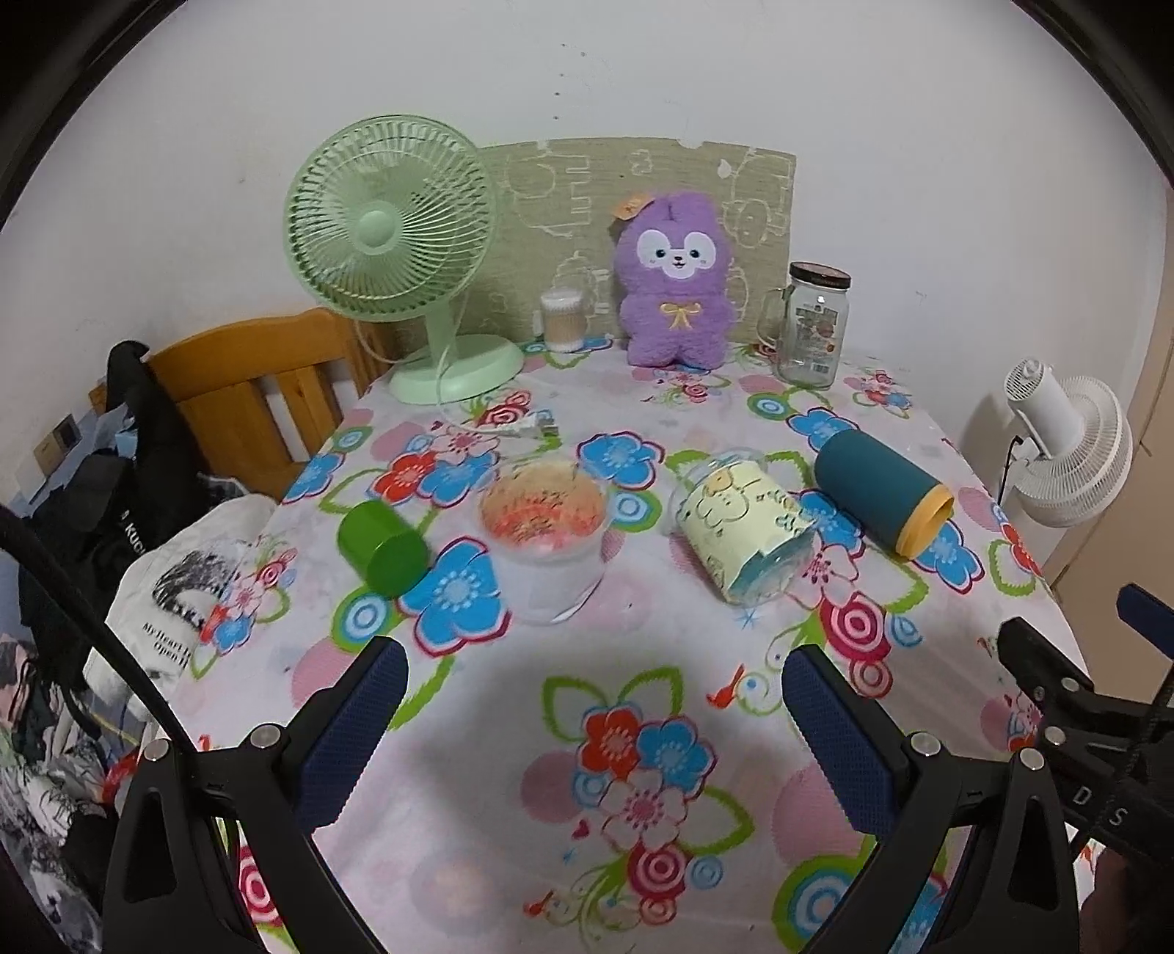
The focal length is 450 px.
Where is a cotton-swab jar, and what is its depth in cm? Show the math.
Location: (544, 511)
Opposite edges: (535, 460), (565, 619)
Size in pixels = √((565 − 535)² + (619 − 460)²) = 162 px
Physical size ≈ 9.6 cm
Depth = focal length × physical size / size in pixels = 450 × 9.6 / 162 = 26.7 cm
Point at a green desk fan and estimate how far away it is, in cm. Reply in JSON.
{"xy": [393, 207], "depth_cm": 29.9}
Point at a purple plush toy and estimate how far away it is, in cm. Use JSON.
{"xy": [674, 256], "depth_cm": 44.7}
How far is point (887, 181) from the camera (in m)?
0.393
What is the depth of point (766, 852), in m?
0.155
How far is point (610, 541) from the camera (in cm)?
31.1
